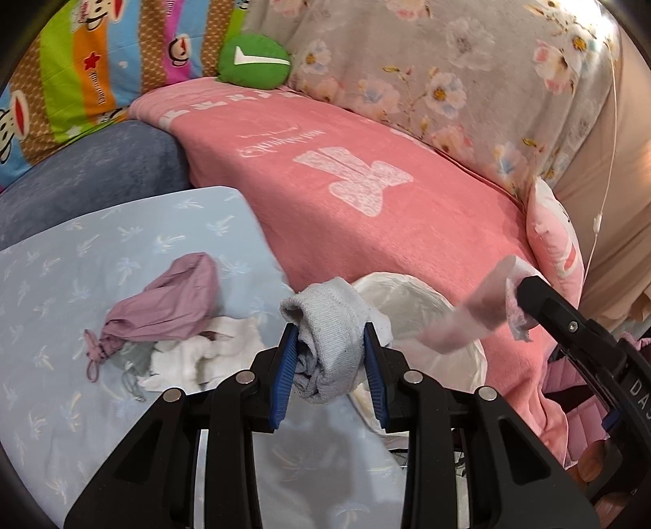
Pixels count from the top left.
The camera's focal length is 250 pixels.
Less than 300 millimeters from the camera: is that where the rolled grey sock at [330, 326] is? yes
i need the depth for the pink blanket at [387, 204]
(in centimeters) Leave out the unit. 47.3
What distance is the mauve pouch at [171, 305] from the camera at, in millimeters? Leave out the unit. 189
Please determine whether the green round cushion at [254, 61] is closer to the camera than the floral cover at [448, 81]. no
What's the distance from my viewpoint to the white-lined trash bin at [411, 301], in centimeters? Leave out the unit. 41.1
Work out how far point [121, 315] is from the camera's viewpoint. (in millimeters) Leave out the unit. 192
